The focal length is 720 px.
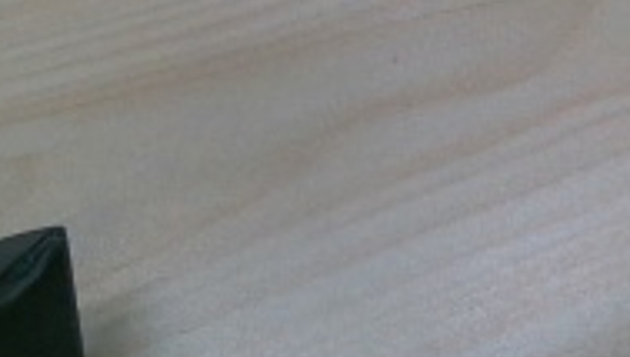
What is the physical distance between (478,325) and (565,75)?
0.046 metres

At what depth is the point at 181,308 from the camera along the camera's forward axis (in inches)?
3.99

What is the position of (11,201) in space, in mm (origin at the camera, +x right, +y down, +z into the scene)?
(-45, 4, 111)

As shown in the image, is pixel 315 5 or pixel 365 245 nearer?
pixel 365 245

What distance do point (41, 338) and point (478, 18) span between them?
0.283 feet

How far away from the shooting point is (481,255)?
103mm

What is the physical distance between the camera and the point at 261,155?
0.370ft

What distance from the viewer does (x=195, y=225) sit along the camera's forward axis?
0.108 meters

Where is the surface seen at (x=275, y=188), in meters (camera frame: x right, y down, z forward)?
(-0.006, 0.002, 0.110)

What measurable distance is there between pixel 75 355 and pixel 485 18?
8.5 cm

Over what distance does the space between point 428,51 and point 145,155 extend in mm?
49

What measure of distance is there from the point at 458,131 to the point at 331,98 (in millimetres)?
21

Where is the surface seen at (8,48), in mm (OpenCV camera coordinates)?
(-52, -22, 125)

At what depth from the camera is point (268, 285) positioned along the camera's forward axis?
10.2cm

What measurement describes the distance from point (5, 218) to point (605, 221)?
0.089 meters

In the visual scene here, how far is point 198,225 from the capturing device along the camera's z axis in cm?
10.8

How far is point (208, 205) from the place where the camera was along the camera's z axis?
10.9cm

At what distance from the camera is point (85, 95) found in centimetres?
12.0

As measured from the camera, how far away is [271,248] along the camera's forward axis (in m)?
0.105
